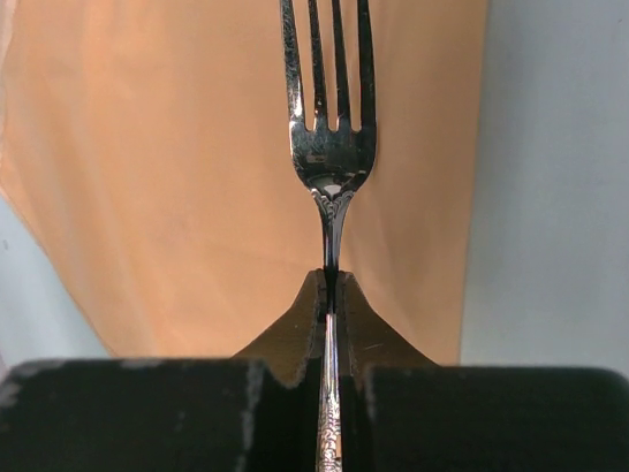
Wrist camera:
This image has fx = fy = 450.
(1) Compute the depth of the fork @ x=332, y=157 in camera coordinates.
A: 12.8 centimeters B: 22.3 centimeters
Solution: A
(2) Distance of the point at x=95, y=329 from the lens?
A: 46.9 centimeters B: 32.0 centimeters
Solution: B
(3) Checking: how far is the point at x=340, y=104 from my camera right now?
A: 12.8 centimeters B: 18.0 centimeters
Solution: A
(4) Along the viewing direction, how far away is the point at x=491, y=244?
A: 65.2 centimeters B: 13.6 centimeters C: 142.9 centimeters D: 29.8 centimeters
Solution: B
(5) Does the point at x=228, y=462 or the point at x=259, y=314 sit farther from the camera?
A: the point at x=228, y=462 B: the point at x=259, y=314
Solution: B
(6) Please give distance of the fork @ x=332, y=157 from the point at x=243, y=97.
A: 5.7 centimeters B: 0.9 centimeters C: 1.7 centimeters D: 3.1 centimeters
Solution: A
